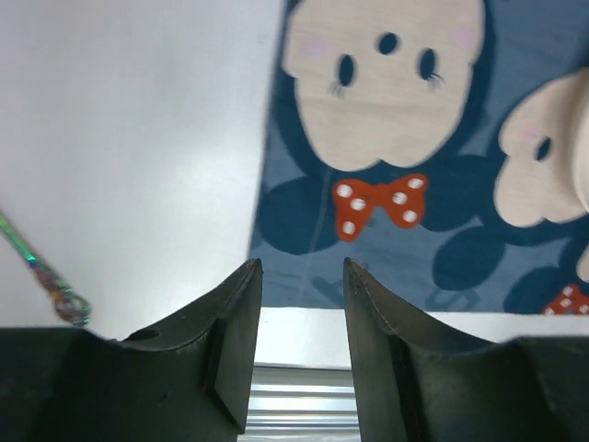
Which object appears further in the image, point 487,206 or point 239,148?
point 487,206

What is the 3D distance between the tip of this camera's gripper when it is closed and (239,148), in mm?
122

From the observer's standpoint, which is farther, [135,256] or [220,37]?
[135,256]

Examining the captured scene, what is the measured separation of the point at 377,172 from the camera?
267 millimetres

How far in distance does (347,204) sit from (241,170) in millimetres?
84

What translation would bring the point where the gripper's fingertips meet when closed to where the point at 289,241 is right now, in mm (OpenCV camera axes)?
(-9, -3, 133)

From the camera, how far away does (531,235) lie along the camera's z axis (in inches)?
12.73

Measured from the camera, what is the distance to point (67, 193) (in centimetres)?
23.6

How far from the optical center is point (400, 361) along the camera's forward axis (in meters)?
0.061

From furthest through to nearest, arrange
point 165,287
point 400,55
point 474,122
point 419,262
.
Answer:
point 419,262, point 165,287, point 474,122, point 400,55

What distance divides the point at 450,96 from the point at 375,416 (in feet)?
0.749

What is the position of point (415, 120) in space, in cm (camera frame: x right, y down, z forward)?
(8.2, -7.1, 25.2)

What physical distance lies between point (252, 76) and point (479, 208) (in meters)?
0.211

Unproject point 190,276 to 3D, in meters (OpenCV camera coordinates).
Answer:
(-0.086, 0.043, 0.283)

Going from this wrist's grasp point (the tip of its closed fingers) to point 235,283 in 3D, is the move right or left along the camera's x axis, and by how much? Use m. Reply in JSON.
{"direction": "left", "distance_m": 0.021}

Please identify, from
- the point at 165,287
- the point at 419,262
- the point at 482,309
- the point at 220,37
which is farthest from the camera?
the point at 482,309

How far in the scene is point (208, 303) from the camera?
0.316 ft

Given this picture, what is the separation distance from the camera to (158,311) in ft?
0.967

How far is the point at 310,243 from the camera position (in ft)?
0.941

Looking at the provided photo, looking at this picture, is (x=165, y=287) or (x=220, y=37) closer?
(x=220, y=37)

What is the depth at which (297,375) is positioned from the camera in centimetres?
36.1

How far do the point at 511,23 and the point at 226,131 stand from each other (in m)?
0.198

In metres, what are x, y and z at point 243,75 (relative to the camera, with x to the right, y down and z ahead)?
(-0.034, -0.090, 0.220)

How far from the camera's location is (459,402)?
0.046 meters

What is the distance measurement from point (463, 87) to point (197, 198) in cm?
20.0

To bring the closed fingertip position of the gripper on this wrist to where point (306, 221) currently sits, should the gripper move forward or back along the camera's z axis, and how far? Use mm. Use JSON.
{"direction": "forward", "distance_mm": 127}

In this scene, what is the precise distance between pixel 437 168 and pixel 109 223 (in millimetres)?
244
